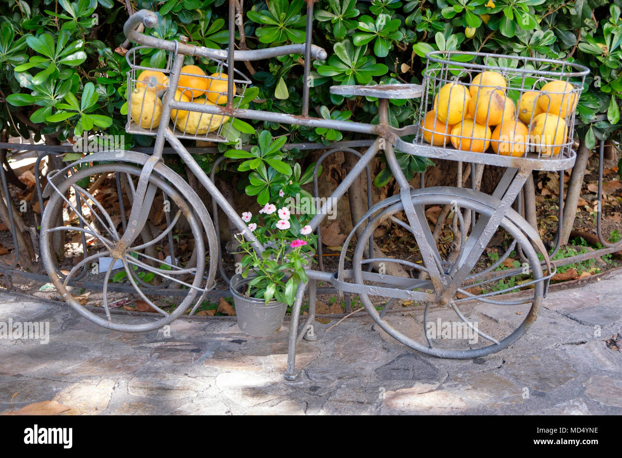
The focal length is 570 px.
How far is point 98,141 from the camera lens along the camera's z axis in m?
3.08

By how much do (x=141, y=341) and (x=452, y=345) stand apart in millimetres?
1620

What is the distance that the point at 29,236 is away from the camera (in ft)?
13.0

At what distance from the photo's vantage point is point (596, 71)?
3240 mm

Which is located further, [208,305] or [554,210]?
[554,210]

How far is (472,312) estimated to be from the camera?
10.6 feet

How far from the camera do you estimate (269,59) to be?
3084mm

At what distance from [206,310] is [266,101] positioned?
1305 mm

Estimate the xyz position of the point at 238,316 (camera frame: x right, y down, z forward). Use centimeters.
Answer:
(-37, 45, 297)

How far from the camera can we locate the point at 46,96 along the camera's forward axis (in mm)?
2875

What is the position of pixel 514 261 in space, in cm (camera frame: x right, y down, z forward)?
(138, 22, 389)

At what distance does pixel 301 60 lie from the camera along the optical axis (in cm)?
296

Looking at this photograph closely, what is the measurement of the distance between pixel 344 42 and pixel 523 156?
3.69ft

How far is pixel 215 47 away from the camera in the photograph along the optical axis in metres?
3.02

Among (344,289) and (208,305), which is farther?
(208,305)

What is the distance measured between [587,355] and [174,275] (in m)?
2.30

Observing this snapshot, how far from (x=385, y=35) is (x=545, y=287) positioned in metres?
1.43

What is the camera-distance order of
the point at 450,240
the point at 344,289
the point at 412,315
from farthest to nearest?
the point at 450,240
the point at 412,315
the point at 344,289

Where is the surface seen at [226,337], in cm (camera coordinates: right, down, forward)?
(-45, 58, 308)

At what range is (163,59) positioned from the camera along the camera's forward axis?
2.89 m

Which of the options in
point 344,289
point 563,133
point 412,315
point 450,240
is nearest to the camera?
point 563,133

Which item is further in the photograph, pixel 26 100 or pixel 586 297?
pixel 586 297

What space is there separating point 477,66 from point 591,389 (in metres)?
1.49
